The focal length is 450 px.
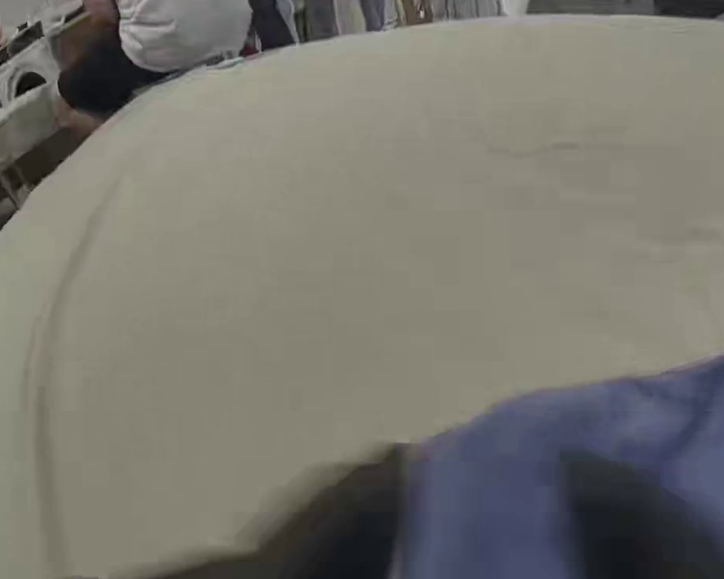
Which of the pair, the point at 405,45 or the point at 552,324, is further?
the point at 405,45

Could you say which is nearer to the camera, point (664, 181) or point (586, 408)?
point (586, 408)

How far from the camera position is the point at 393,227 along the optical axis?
297mm

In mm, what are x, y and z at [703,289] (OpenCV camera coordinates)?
(180, 3, 189)

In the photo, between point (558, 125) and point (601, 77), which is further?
point (601, 77)

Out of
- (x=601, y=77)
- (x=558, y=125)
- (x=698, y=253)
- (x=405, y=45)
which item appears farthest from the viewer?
(x=405, y=45)

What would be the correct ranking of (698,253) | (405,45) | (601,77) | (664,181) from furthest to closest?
(405,45) > (601,77) > (664,181) > (698,253)

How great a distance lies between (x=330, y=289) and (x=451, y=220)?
90 millimetres

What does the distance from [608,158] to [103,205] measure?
526mm

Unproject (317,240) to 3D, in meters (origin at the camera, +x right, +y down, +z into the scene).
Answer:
(-0.031, -0.033, 0.308)

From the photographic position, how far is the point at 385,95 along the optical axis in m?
0.478

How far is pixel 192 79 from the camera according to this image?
0.813 meters

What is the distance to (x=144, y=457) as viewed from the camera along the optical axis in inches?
8.68

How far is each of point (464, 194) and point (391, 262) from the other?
0.079m

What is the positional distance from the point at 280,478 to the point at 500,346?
0.121m

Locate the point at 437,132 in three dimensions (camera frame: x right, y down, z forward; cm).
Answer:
(6.4, -14.1, 38.1)

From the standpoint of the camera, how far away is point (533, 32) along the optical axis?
1.849ft

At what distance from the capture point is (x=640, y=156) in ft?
0.932

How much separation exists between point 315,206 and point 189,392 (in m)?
0.167

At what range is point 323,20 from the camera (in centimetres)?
213.2

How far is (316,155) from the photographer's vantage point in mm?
405

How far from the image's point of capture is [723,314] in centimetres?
17.5

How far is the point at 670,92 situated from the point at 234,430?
0.484 m
